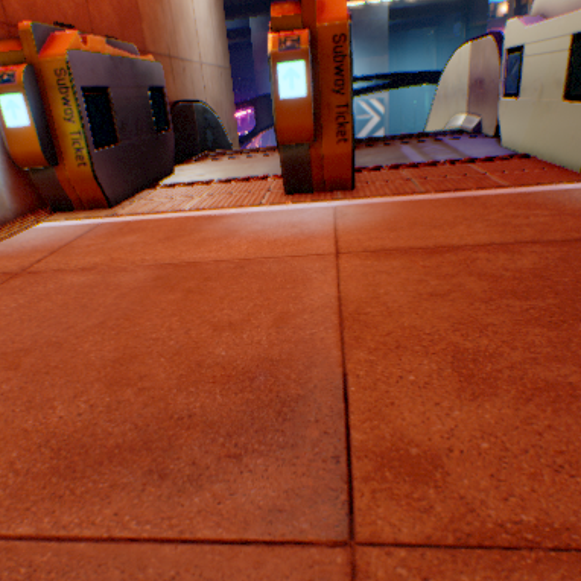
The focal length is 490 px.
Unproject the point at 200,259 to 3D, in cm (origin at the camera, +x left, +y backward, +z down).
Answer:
(43, -227, -14)

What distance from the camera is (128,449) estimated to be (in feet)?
3.35

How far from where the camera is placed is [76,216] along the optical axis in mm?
3451

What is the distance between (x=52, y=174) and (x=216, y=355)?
8.78 ft

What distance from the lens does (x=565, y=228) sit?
7.35 feet

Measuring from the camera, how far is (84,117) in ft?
10.7

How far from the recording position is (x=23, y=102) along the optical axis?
306 cm

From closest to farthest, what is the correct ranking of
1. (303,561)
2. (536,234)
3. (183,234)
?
(303,561) < (536,234) < (183,234)

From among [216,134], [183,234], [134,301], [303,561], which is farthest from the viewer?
[216,134]

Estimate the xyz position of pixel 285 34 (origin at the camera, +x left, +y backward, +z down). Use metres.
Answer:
(0.04, -2.92, -1.49)

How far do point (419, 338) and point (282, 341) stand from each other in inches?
15.4

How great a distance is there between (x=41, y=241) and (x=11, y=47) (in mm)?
1326

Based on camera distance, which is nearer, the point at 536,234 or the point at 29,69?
the point at 536,234

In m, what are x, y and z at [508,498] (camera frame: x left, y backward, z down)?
(-0.37, -0.84, 0.36)

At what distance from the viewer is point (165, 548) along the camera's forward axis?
2.56 ft

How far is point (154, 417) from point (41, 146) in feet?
8.90

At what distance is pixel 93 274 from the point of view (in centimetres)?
219

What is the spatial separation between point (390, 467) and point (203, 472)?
0.36m

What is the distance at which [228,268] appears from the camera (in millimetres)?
2109

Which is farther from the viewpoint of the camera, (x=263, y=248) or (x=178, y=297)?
(x=263, y=248)

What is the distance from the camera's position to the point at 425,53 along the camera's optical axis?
80.3 meters

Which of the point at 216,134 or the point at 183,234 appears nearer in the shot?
the point at 183,234

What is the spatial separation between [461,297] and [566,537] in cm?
96
